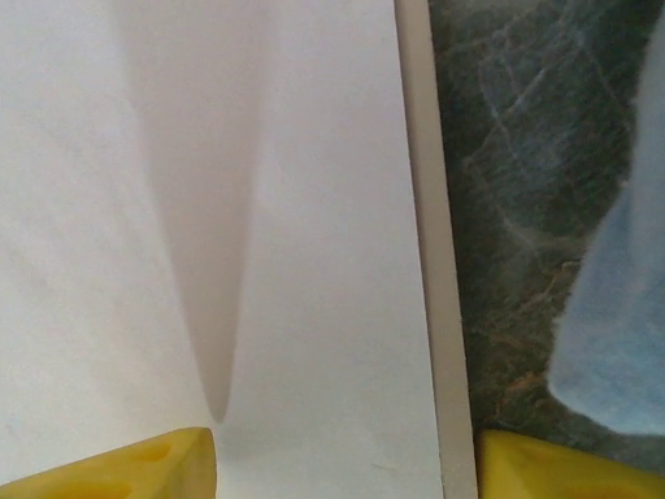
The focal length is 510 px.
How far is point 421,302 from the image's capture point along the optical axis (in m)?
0.08

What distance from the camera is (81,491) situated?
7.1cm

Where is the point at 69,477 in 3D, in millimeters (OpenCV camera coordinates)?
(-37, 32, 71)

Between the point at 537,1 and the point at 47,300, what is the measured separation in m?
0.09

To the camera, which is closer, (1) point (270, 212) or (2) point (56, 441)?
(1) point (270, 212)

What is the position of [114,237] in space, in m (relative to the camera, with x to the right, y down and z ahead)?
(-0.037, -0.002, 0.087)

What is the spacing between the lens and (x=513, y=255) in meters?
0.08

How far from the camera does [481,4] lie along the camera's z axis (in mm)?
70

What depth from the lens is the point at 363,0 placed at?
0.234 feet

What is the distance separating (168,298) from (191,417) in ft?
0.08

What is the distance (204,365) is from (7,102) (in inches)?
2.15

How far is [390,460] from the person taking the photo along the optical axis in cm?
9.3

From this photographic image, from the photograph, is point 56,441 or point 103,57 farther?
point 56,441

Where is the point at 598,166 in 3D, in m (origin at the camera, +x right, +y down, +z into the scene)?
(0.039, -0.012, 0.073)

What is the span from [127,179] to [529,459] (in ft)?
0.25

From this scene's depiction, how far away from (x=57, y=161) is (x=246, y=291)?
0.04 m

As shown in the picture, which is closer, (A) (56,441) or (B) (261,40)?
(B) (261,40)

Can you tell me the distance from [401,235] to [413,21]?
0.03 m

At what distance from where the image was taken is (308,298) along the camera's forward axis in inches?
3.36

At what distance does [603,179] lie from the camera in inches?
2.90

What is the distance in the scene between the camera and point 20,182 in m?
0.09
